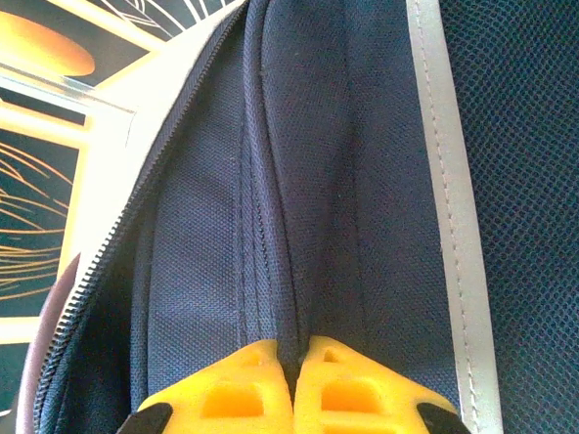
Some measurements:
[request] What's the straight distance from the dark navy fabric backpack at pixel (x=362, y=127) over to the point at (x=334, y=295) in centimetres? Round it. Say it as you would aloud.
[reply] Five centimetres
[request] I'd like the distance from the camera to the point at (x=42, y=268). Answer in centimetres. Round it. Say it as you would aloud.
[reply] Sixty-five centimetres
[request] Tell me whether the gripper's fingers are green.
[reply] No, the gripper's fingers are yellow.
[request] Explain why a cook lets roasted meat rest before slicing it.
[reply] Resting lets the juices settle back through the meat so that fewer run out when it is cut.
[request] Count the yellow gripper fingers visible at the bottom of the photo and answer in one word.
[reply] Two
[request] Work out how far the dark navy fabric backpack at pixel (x=362, y=127) is from the camera's viewpoint. Answer in centimetres. Round it. Say it as you would aloud.
[reply] Twelve centimetres
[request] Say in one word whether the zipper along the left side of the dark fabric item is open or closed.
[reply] Open
